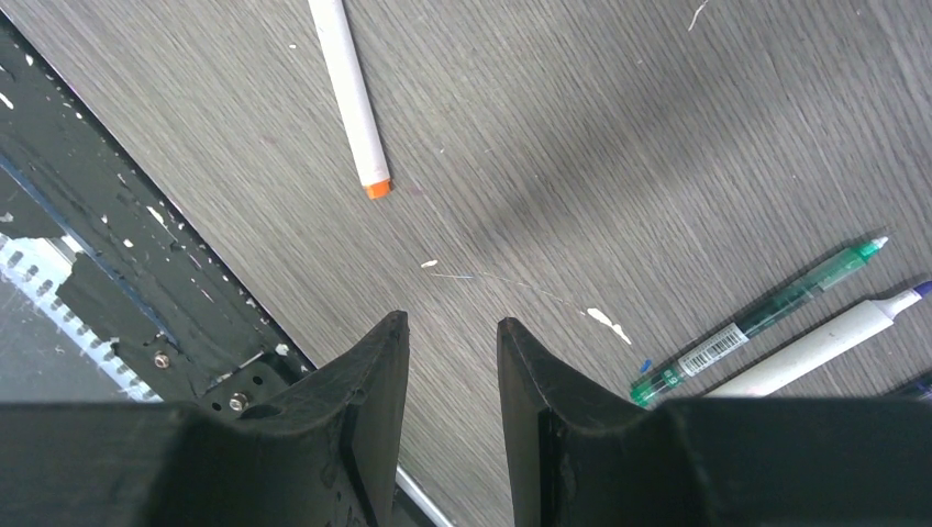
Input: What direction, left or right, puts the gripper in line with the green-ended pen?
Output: Right
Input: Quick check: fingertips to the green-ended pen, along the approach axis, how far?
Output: 3.8 cm
